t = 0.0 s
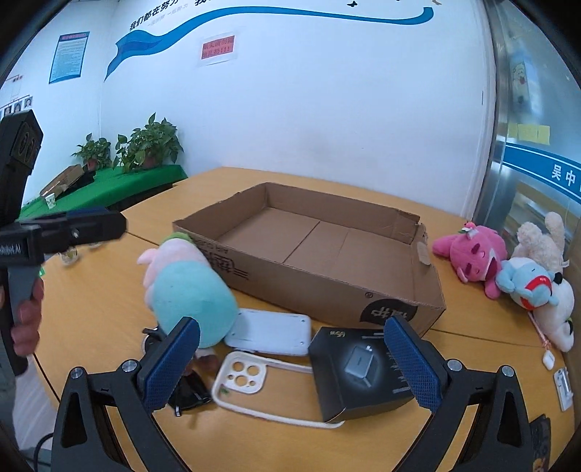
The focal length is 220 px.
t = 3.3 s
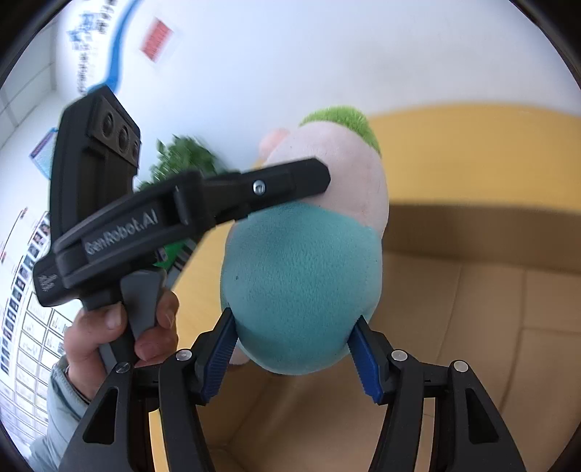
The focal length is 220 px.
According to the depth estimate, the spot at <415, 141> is 356 mm from the camera.
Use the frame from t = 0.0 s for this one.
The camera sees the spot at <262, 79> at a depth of 841 mm.
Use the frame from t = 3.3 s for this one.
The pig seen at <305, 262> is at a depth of 93 mm.
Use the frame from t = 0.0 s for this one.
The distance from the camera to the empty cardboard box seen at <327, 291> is 264 mm.
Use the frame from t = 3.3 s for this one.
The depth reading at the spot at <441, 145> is 311 mm.
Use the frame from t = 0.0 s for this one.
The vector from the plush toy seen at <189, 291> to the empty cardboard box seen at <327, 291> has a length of 158 mm.
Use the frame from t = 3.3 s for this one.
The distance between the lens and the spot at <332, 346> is 97 mm.
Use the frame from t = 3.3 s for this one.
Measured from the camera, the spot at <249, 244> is 99 mm away.
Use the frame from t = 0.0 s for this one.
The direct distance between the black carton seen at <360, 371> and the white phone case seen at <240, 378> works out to 135 mm.
